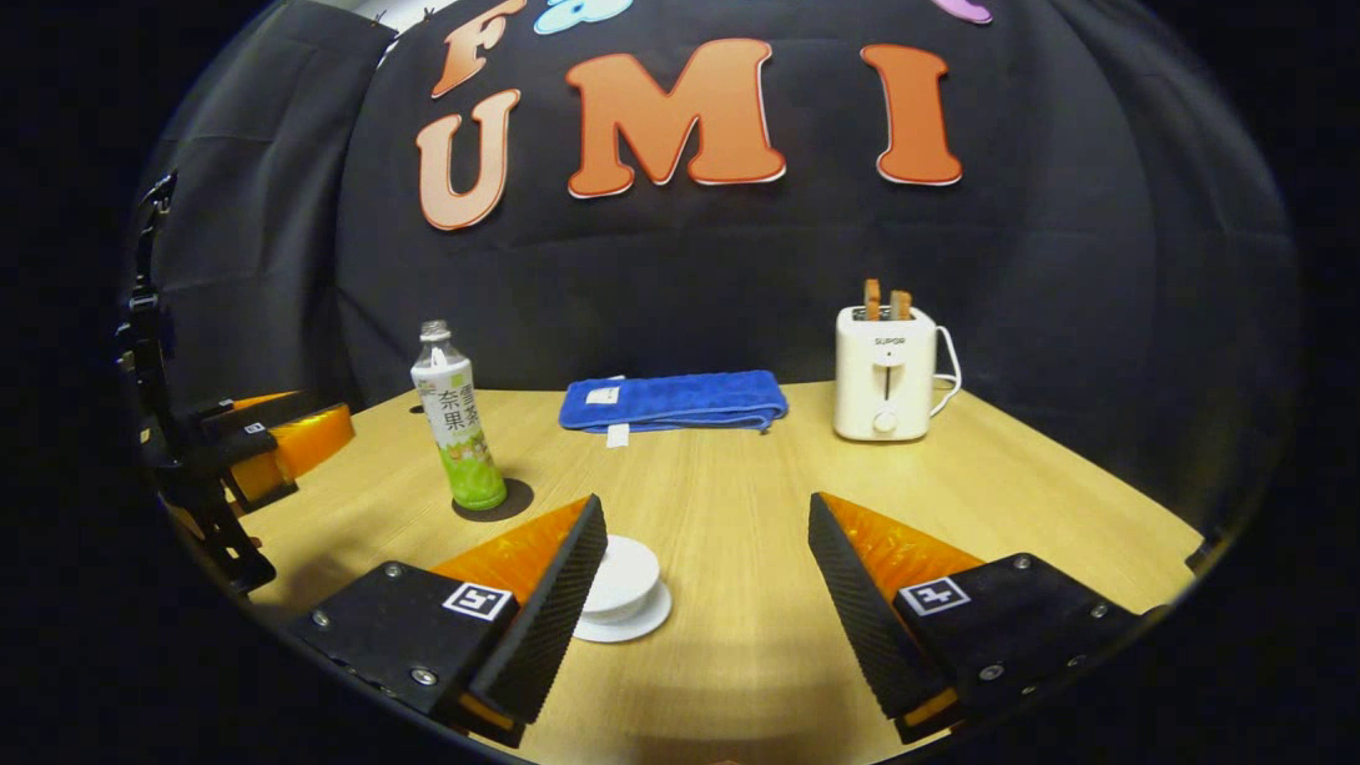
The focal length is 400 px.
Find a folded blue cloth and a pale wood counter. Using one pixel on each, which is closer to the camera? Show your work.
Folded blue cloth: pixel (673, 401), depth: about 61.2 cm
Pale wood counter: pixel (748, 517), depth: about 31.7 cm
Compare the depths: 31.7 < 61.2
Answer: pale wood counter
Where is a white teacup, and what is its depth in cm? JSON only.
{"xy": [623, 589], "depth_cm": 16.5}
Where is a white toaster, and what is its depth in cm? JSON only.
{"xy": [887, 373], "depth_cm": 41.5}
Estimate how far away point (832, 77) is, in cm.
53.0
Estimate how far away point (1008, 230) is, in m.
0.547
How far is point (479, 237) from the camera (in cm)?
68.6
